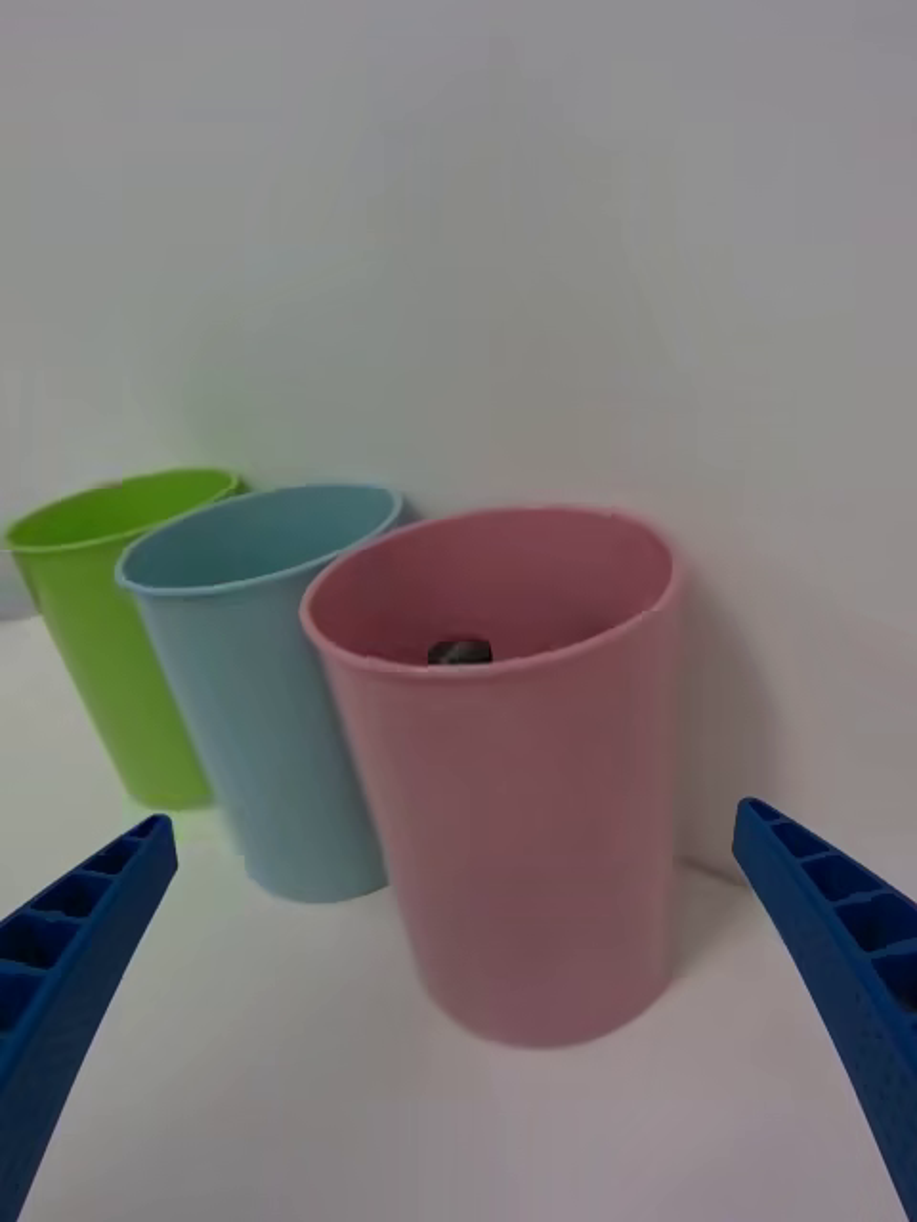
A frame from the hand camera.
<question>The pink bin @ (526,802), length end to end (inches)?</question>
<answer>10.3 in.</answer>
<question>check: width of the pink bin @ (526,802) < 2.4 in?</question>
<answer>No.</answer>
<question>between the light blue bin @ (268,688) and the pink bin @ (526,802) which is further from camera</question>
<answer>The light blue bin.</answer>
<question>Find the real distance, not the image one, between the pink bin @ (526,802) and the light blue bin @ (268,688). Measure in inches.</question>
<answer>6.3 in.</answer>
